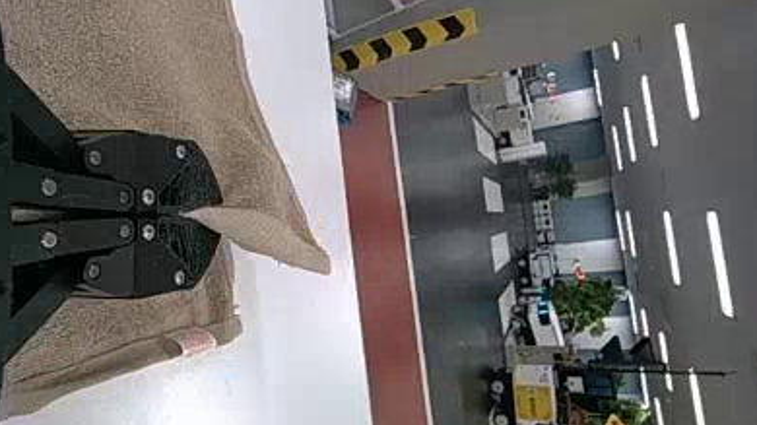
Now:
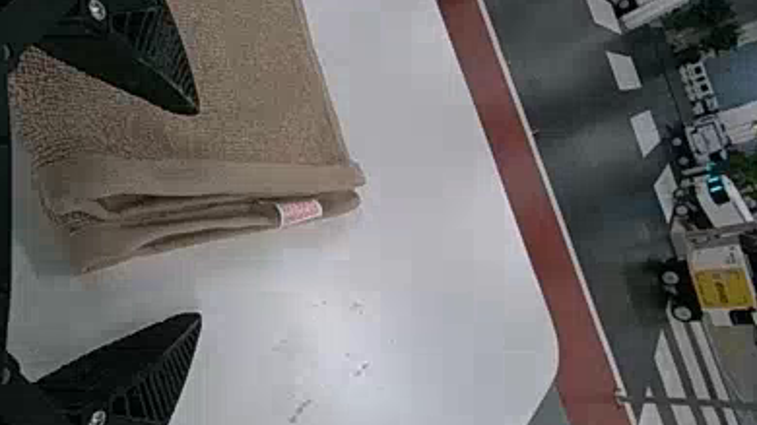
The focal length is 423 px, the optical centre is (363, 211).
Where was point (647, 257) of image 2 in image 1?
[483, 364]
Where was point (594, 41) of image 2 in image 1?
[475, 165]
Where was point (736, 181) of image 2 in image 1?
[557, 307]
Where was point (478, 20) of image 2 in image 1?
[385, 126]
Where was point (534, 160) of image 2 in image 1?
[406, 262]
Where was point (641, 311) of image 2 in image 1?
[469, 414]
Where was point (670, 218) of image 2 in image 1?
[506, 329]
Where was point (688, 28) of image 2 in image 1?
[543, 172]
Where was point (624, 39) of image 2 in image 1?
[497, 169]
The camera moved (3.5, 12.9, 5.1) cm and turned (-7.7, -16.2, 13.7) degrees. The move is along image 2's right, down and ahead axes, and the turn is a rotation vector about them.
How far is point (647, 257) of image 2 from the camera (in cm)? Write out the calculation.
In image 1: (483, 364)
Lens distortion: small
Without the rotation = (483, 364) rotated by (7.7, 16.2, -13.7) degrees = (651, 269)
Parallax in y = 269 - 257 = 12 px
Pixels from centre = 269 - 211 = 58 px
Depth = (focal length · move down - pixels from centre · move ahead) / parallax = (423 · 12.9 - 58 · 5.1) / 12 = (5456.7 - 295.8) / 12 = 5160.9 / 12 = 430.1 cm
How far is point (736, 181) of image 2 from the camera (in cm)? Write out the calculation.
In image 1: (557, 307)
Lens distortion: small
Without the rotation = (557, 307) rotated by (7.7, 16.2, -13.7) degrees = (738, 189)
Parallax in y = 189 - 181 = 8 px, too small to triangulate
Depth ≈ 654.5 cm
